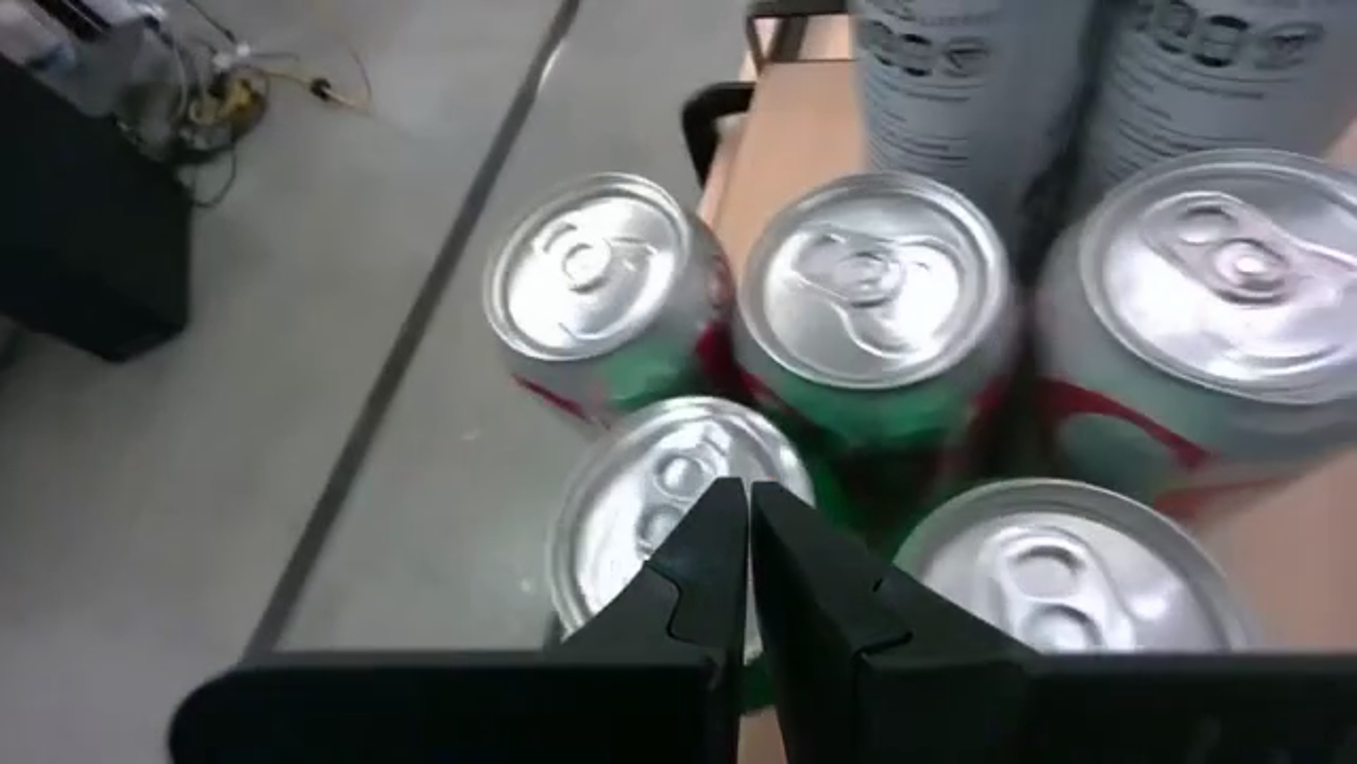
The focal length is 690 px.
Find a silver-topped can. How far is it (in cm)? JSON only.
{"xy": [878, 310], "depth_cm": 14.1}
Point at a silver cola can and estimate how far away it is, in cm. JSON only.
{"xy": [605, 296], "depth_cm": 16.3}
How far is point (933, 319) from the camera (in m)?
0.137
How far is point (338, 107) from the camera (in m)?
2.146
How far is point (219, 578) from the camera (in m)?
1.559
